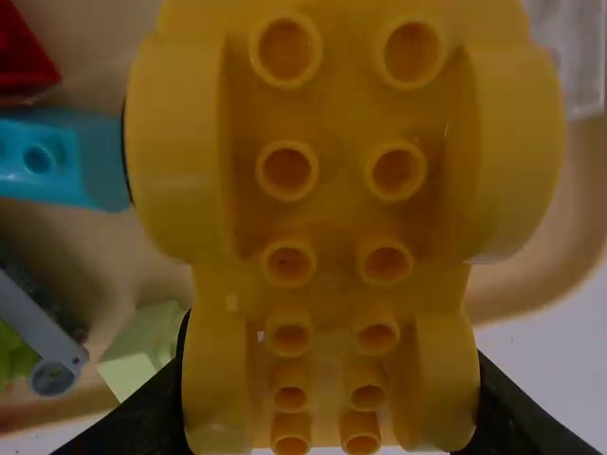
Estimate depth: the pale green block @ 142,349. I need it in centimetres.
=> 12.2 centimetres
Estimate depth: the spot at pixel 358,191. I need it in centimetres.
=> 6.1 centimetres
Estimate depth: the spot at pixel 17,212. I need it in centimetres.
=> 13.6 centimetres
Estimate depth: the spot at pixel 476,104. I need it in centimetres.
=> 5.1 centimetres
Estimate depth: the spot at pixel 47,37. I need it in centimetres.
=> 11.3 centimetres
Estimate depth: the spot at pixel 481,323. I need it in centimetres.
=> 14.5 centimetres
